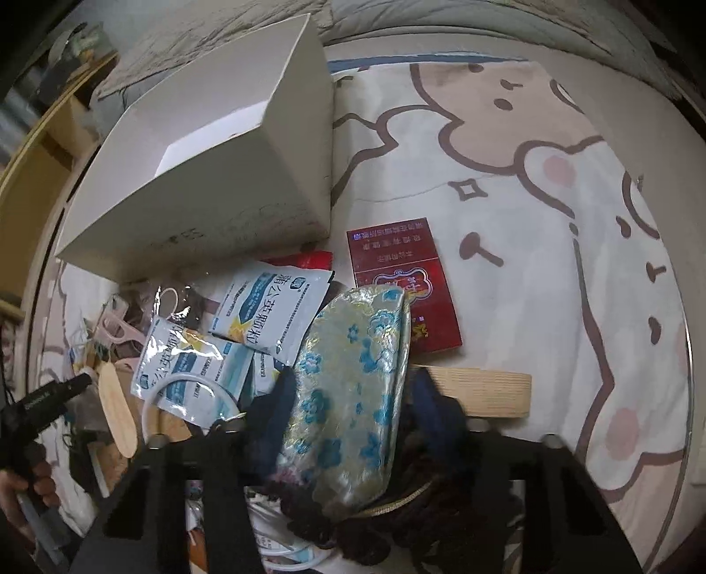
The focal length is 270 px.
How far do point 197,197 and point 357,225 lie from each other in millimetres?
119

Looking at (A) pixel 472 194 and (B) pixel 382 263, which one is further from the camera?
(A) pixel 472 194

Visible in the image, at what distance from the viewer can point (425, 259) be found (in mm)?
164

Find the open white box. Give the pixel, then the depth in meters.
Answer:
(212, 176), 0.124 meters

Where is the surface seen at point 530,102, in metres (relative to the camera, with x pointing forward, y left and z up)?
(0.216, -0.219, 0.251)

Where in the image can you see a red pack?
[401, 282]

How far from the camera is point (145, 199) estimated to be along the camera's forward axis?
12.6cm

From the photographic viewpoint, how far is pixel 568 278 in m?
0.156

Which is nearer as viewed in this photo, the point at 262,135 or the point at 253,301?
the point at 262,135

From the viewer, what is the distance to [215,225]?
0.563 feet

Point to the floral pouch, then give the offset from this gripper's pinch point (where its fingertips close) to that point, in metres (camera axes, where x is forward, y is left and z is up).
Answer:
(353, 379), offset (-0.018, 0.002, 0.005)

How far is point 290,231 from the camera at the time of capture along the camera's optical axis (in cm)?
19.2

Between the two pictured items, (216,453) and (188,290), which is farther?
(188,290)

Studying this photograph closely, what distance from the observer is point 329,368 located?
119 mm

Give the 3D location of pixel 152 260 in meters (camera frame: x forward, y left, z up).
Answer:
(0.207, 0.197, 0.042)

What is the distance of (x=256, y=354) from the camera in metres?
0.179

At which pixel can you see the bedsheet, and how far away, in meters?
(551, 265), 0.163 meters

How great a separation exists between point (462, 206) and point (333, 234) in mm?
105

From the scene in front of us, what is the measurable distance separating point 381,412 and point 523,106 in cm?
36.3

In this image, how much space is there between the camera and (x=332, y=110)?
0.802ft

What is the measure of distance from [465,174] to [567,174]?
112mm
